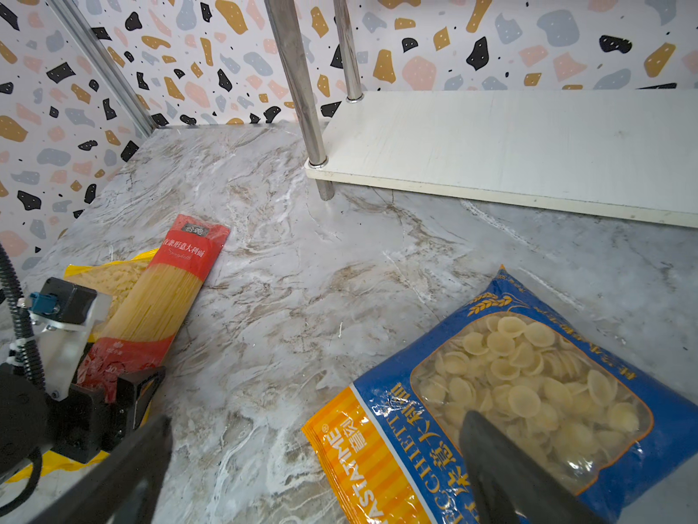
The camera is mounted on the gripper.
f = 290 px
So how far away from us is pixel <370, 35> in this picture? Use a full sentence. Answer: In this image, the depth of pixel <370, 35> is roughly 0.505 metres.
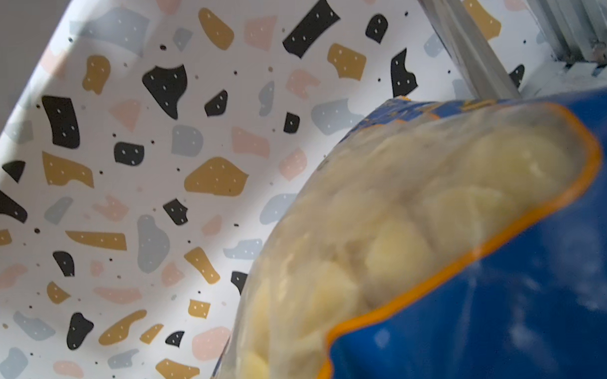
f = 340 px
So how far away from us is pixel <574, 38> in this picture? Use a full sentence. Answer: In this image, the depth of pixel <574, 38> is roughly 0.360 metres.
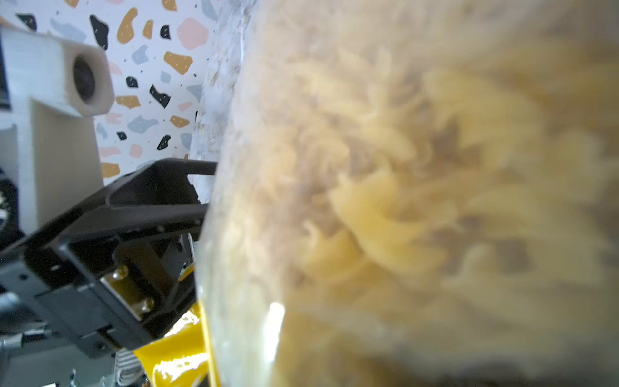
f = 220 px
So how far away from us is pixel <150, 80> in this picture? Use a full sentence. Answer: In this image, the depth of pixel <150, 80> is roughly 0.476 metres.
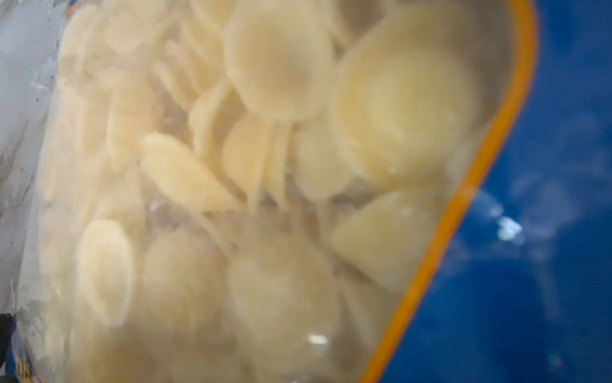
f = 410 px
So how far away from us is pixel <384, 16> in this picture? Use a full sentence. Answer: In this image, the depth of pixel <384, 16> is roughly 0.068 metres.
